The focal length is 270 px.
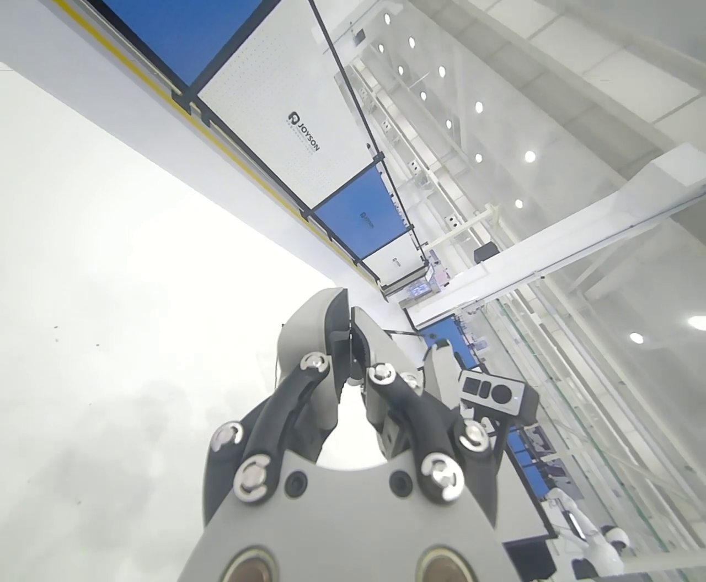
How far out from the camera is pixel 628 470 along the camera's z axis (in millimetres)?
3894

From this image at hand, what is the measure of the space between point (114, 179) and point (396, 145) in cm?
667.0

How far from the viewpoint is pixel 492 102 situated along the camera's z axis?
4142 millimetres

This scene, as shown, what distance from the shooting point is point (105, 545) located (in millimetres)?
156

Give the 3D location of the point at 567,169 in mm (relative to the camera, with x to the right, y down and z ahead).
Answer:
(3168, -2016, 3570)

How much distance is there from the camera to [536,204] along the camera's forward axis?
431.4 centimetres

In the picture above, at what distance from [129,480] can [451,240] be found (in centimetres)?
578.7

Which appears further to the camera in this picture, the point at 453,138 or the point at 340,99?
the point at 453,138

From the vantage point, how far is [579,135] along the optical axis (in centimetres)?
329.3

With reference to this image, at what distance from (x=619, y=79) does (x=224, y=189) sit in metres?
4.16

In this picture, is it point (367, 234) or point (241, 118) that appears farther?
point (367, 234)

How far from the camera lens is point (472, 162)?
17.276 feet

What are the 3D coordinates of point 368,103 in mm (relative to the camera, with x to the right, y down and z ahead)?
(449, -4805, 5833)

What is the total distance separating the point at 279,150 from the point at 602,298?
5.15 m

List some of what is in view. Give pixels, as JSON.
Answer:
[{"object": "zip tie", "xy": [400, 331]}]

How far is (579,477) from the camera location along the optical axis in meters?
4.24

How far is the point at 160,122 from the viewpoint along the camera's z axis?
136.4 centimetres

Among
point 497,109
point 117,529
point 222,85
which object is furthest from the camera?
point 497,109
